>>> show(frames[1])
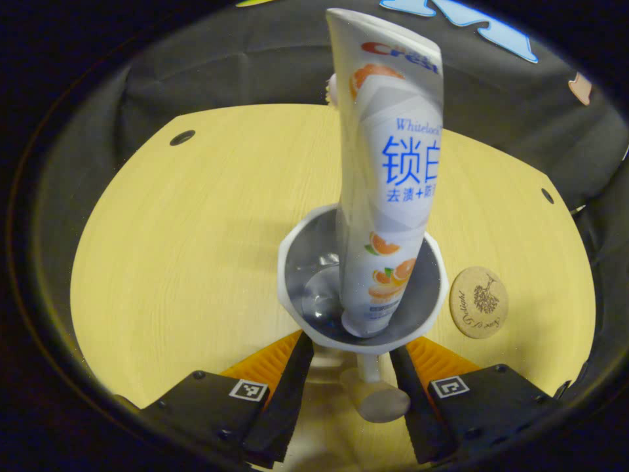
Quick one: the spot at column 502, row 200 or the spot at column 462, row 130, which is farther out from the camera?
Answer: The spot at column 462, row 130 is farther.
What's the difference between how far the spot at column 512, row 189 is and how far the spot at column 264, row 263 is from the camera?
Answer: Roughly 0.080 m.
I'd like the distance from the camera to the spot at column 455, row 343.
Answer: Approximately 0.157 m.
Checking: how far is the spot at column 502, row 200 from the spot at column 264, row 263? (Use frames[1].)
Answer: Approximately 0.400 m.
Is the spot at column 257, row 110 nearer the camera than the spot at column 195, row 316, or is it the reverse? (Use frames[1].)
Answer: The spot at column 195, row 316 is in front.
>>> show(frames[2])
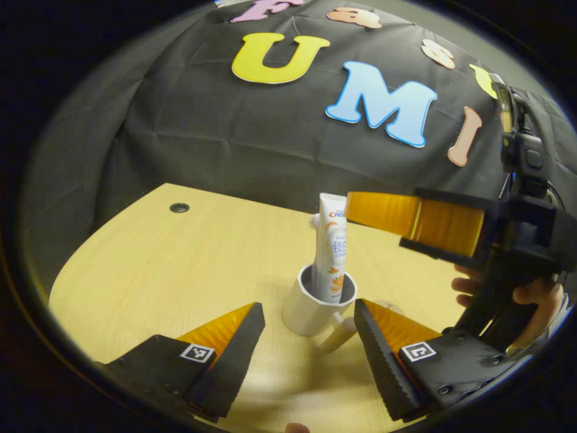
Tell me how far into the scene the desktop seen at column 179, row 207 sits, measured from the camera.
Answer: The desktop seen at column 179, row 207 sits about 0.494 m away.
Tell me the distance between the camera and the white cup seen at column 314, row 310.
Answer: Somewhere near 0.199 m.
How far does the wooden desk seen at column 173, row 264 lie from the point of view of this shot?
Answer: Somewhere near 0.304 m.
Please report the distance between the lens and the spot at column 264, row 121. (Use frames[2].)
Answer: It's roughly 0.577 m from the lens.
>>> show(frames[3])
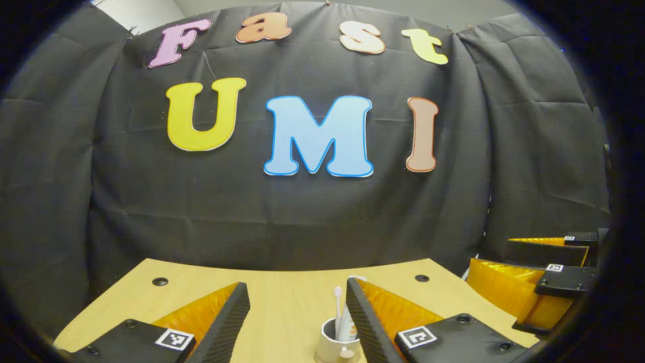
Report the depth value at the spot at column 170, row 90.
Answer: 0.600 m or so.
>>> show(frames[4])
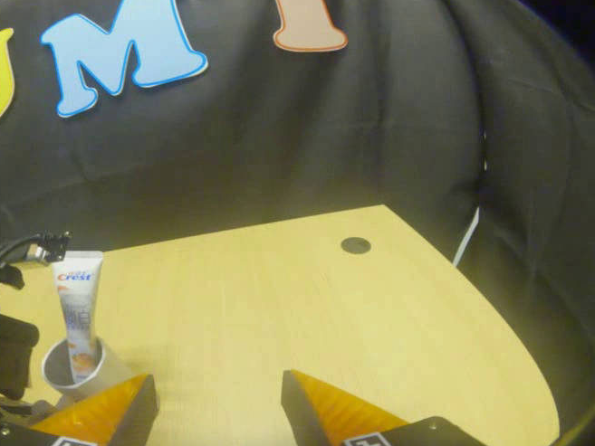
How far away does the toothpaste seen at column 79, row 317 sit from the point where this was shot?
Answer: About 0.170 m.
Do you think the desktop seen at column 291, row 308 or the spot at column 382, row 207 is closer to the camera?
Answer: The desktop seen at column 291, row 308.
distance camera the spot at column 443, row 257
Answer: Around 0.472 m.
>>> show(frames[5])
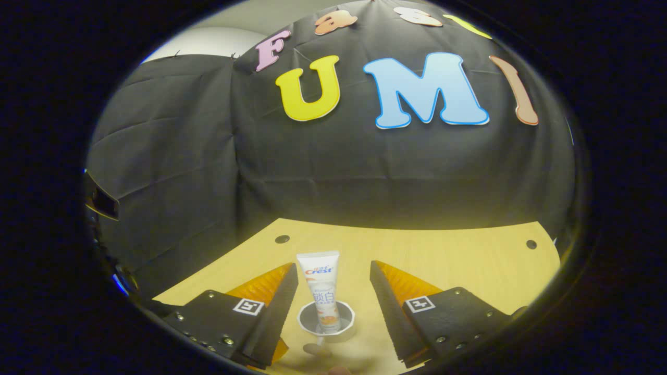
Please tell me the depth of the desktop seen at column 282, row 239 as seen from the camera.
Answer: Roughly 0.536 m.
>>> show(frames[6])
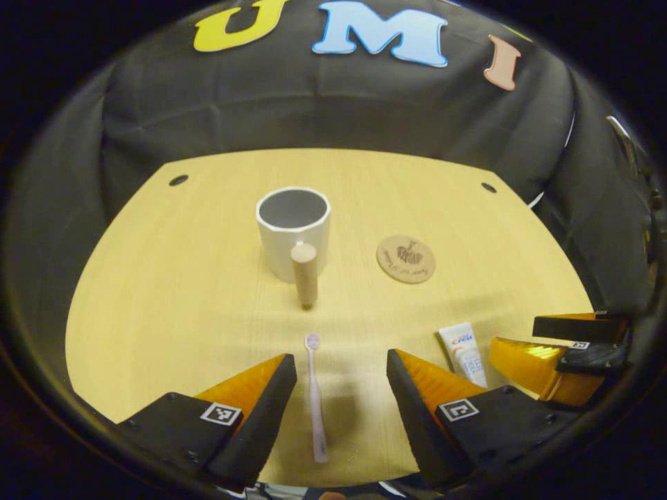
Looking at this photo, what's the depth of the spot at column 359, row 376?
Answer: It's about 0.197 m away.
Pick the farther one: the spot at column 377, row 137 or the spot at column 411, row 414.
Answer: The spot at column 377, row 137, I'd say.
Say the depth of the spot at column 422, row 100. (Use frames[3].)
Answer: That's 0.750 m.
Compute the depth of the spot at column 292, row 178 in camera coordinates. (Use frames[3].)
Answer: The camera is 0.719 m from the spot at column 292, row 178.
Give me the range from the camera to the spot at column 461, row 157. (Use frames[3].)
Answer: About 0.718 m from the camera.
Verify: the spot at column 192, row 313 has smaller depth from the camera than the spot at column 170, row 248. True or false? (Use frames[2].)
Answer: True
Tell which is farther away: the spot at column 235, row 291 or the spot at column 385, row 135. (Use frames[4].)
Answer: The spot at column 385, row 135 lies farther out.
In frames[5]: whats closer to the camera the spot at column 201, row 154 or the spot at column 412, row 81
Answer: The spot at column 412, row 81 is in front.
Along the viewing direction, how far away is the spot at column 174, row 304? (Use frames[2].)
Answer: 0.232 m.
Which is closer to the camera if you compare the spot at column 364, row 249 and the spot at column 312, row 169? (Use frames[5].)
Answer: The spot at column 364, row 249 is nearer.
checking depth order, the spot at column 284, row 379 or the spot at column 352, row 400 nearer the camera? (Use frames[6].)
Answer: That's the spot at column 284, row 379.
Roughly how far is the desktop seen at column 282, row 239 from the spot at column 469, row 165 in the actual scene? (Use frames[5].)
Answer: Roughly 0.660 m.
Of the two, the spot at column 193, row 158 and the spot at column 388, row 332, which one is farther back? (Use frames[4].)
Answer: The spot at column 193, row 158 sits farther back.
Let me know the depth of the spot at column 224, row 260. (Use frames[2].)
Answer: About 0.359 m.
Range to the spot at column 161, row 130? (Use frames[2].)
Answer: It's 0.562 m away.
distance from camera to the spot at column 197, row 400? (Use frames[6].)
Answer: The spot at column 197, row 400 sits about 0.063 m away.
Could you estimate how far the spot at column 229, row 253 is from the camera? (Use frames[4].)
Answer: Roughly 0.538 m.
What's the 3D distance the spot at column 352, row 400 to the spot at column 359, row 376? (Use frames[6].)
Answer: My estimate is 0.032 m.
